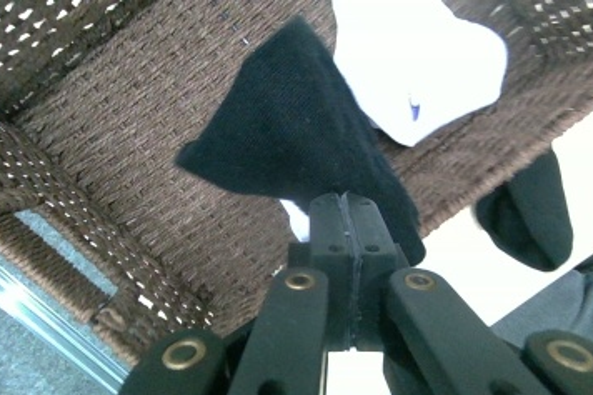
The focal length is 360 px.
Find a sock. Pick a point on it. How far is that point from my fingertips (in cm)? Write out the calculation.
Where the fingertips would meet: at (337, 220), depth ≈ 11.2 cm
Sock: at (522, 212), depth ≈ 30.4 cm
Ahead = object depth − fingertip depth = 30.4 − 11.2 = 19.2 cm
Right of the fingertips ≈ 17.5 cm
Down from the fingertips ≈ 0.4 cm
Total distance = √(ahead² + right² + down²) = √(19.2² + 17.5² + 0.4²) = 26.0 cm
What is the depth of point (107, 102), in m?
0.29
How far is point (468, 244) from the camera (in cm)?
34.9
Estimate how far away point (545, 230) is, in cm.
30.2
